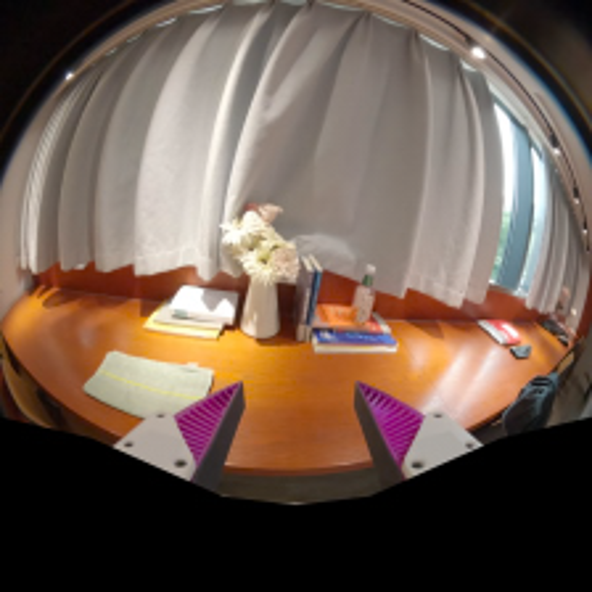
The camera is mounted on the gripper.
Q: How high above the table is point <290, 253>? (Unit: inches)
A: about 11.3 inches
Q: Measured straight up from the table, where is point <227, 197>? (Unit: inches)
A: about 16.5 inches
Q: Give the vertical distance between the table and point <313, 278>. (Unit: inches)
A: about 8.5 inches
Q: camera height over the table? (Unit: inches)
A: about 17.6 inches
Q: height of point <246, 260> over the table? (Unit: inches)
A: about 10.4 inches
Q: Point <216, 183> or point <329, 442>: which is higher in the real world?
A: point <216, 183>
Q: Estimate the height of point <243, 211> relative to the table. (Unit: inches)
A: about 14.9 inches
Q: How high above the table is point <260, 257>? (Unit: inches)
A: about 10.6 inches
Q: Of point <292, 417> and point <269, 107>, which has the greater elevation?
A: point <269, 107>
